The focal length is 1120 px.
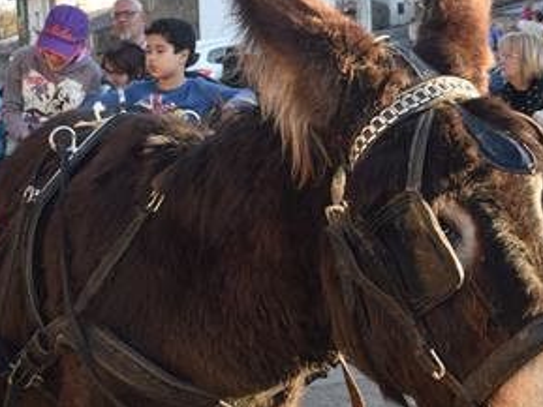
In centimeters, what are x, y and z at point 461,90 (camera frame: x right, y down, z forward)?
(39, -23, 229)

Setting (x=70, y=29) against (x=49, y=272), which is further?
(x=70, y=29)

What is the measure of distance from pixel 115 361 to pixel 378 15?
5.02 m

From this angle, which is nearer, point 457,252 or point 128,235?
point 457,252

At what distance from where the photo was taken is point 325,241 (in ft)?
7.76

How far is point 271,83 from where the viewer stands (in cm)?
234

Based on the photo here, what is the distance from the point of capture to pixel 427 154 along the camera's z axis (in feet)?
7.04

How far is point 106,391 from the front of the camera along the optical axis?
9.40ft

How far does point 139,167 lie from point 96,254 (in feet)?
0.94

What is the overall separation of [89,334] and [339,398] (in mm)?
3978

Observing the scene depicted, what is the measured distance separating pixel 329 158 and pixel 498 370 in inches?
23.9

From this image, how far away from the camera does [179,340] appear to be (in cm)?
276

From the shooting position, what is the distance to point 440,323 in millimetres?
2109

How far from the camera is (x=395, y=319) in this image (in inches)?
85.6

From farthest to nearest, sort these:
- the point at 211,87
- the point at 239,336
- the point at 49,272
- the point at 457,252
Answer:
the point at 211,87 > the point at 49,272 > the point at 239,336 > the point at 457,252

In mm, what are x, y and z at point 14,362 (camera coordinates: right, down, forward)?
(-771, 483, 3456)

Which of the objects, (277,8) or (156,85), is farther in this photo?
(156,85)

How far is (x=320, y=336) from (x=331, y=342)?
4 centimetres

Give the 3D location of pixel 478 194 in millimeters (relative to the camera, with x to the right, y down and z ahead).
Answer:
(388, -18, 2083)

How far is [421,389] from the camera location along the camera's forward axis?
2.19 m

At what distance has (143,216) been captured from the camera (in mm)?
2865

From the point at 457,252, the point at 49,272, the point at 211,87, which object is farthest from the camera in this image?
the point at 211,87
